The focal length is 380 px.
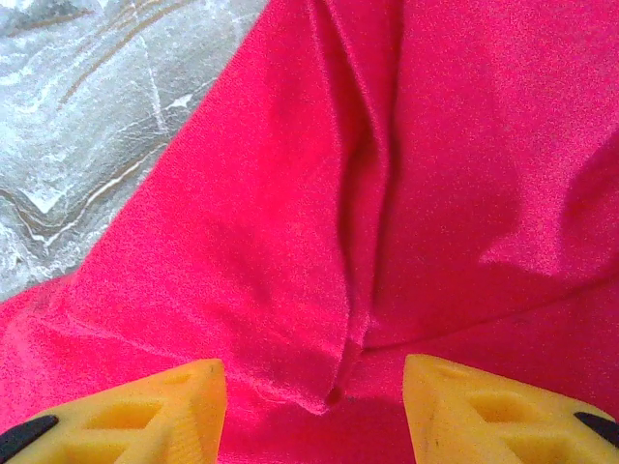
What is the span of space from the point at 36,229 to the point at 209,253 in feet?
0.340

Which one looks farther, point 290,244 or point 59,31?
point 59,31

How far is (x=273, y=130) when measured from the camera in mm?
120

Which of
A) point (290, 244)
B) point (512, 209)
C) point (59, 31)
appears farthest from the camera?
point (59, 31)

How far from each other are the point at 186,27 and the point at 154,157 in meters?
0.047

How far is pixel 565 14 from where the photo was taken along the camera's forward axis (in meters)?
0.090

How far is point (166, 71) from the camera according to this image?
136 mm

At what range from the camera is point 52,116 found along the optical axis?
162 mm

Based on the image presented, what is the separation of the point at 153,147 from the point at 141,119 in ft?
0.039

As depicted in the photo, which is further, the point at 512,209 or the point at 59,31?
the point at 59,31

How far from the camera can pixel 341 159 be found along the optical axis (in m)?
0.113

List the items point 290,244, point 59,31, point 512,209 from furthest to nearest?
1. point 59,31
2. point 290,244
3. point 512,209

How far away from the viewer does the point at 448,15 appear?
99mm

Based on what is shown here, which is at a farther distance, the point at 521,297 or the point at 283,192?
the point at 283,192

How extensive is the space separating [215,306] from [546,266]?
9.8 cm

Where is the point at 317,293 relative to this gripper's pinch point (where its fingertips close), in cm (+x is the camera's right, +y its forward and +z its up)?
(0.1, 2.2, 1.7)

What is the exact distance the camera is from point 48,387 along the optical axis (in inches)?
6.40

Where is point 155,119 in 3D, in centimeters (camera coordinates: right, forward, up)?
(-5.8, 14.0, 4.2)

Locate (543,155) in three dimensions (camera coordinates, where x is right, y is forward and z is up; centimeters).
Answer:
(5.8, 9.3, 1.9)

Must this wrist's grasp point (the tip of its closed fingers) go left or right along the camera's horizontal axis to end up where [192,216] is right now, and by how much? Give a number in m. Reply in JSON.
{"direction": "left", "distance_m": 0.041}

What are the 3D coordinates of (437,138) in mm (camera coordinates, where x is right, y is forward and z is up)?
(34, 102, 25)

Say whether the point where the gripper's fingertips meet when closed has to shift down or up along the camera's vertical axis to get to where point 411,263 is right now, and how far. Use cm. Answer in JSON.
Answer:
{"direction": "up", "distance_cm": 2.7}

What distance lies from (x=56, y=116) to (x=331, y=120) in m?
0.126

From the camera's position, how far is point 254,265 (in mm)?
123

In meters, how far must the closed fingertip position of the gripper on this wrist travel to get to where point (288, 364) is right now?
0.030

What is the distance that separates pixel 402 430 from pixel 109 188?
0.139m

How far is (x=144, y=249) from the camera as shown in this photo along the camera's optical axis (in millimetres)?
130
